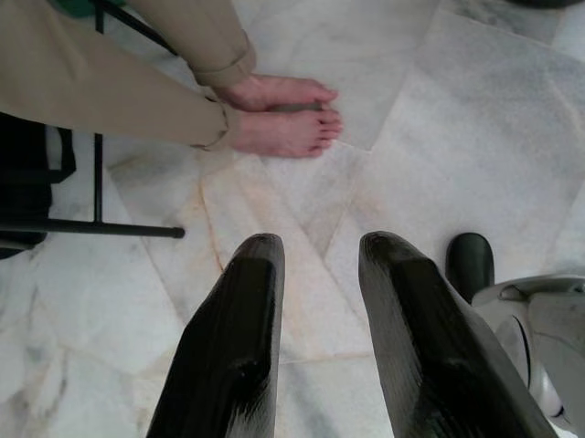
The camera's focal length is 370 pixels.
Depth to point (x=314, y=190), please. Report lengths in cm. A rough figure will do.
70 cm

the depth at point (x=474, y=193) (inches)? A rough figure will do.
25 in

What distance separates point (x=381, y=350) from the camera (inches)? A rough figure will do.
3 in

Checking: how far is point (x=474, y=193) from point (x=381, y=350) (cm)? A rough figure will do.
62 cm

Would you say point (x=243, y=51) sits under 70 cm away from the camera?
yep

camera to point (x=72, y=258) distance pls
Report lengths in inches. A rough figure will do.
35 in

